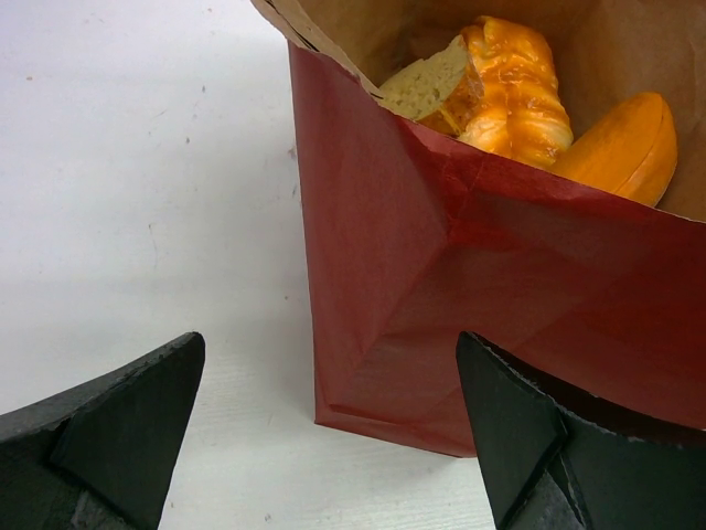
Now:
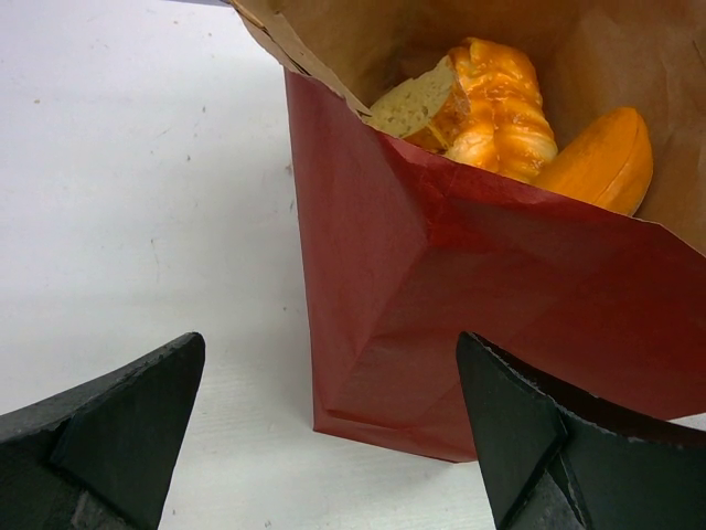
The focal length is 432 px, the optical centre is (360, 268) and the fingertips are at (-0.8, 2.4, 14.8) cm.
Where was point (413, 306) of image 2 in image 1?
[426, 305]
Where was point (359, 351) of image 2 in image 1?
[365, 349]
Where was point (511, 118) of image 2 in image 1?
[525, 103]
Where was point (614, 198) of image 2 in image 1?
[636, 189]
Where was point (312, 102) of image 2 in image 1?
[318, 81]
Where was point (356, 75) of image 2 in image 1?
[364, 55]
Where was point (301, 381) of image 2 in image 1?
[303, 373]
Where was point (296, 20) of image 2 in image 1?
out of view
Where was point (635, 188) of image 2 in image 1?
[658, 179]
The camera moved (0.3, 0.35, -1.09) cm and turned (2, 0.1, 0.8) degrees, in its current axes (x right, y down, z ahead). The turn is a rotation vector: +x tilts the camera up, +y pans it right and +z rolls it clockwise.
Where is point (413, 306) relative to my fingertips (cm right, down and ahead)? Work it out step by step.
Match in image 1: (426, 305)
Lens distortion: small
Corrected for the turn = (426, 305) rotated by (-2, -0.1, -0.8) degrees = (426, 319)
Disparity in x = 426 - 413 = 13 px
Pixels from centre = 426 - 360 = 66 px
Depth = (focal length · move right - pixels from centre · move ahead) / disparity = (432 · 0.3 - 66 · (-1.09)) / 13 = (129.6 - (-71.94)) / 13 = 201.54 / 13 = 15.5 cm
Right of the camera = (x - centre x) · depth / focal length = (413 - 360) · 15.5 / 432 = 1.9 cm
Down from the camera = (y - centre y) · depth / focal length = (306 - 268) · 15.5 / 432 = 1.4 cm
Offset = (right, down, depth) - fingertips = (1.9, 1.4, 15.5) - (-0.8, 2.4, 14.8) = (2.7, -1.0, 0.7) cm
Between the fingers? maybe
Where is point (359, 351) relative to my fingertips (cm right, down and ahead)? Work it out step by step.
Match in image 1: (365, 349)
Lens distortion: small
Corrected for the turn = (365, 349) rotated by (-2, -0.1, -0.8) degrees = (366, 365)
Disparity in y = 365 - 351 = 14 px
Pixels from centre = 365 - 268 = 97 px
Depth = (focal length · move down - pixels from centre · move ahead) / disparity = (432 · 0.35 - 97 · (-1.09)) / 14 = (151.2 - (-105.73)) / 14 = 256.93 / 14 = 18.4 cm
Right of the camera = (x - centre x) · depth / focal length = (359 - 360) · 18.4 / 432 = 0.0 cm
Down from the camera = (y - centre y) · depth / focal length = (351 - 268) · 18.4 / 432 = 3.5 cm
Offset = (right, down, depth) - fingertips = (0.0, 3.5, 18.4) - (-0.8, 2.4, 14.8) = (0.8, 1.1, 3.6) cm
Between the fingers? no
